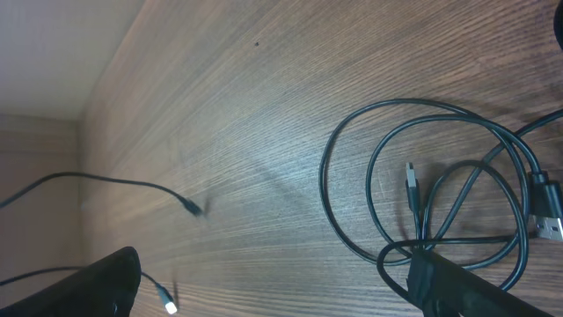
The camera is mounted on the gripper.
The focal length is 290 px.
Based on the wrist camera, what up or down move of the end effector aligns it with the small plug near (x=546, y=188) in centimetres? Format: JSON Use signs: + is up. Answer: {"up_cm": 0.1}
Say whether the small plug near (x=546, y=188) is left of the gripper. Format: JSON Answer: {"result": false}
